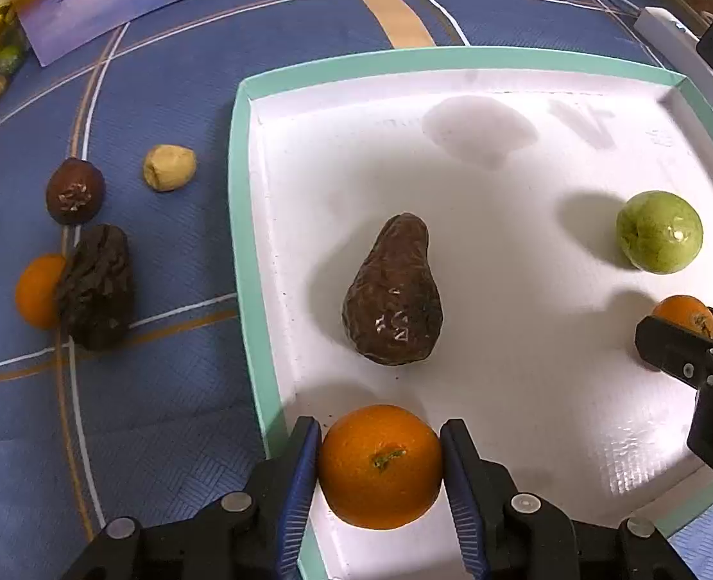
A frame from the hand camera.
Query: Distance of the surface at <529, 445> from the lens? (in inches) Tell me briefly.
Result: From where the picture was taken, the surface at <529, 445> is about 5.1 inches away.
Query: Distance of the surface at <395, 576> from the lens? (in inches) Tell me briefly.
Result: From where the picture was taken, the surface at <395, 576> is about 4.5 inches away.
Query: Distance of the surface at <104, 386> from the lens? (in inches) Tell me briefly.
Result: From where the picture was taken, the surface at <104, 386> is about 5.6 inches away.
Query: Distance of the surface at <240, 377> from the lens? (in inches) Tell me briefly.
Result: From where the picture was taken, the surface at <240, 377> is about 5.6 inches away.
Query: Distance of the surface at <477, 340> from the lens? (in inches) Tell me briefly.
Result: From where the picture was taken, the surface at <477, 340> is about 5.7 inches away.
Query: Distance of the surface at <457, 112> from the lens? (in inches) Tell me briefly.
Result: From where the picture was taken, the surface at <457, 112> is about 7.2 inches away.
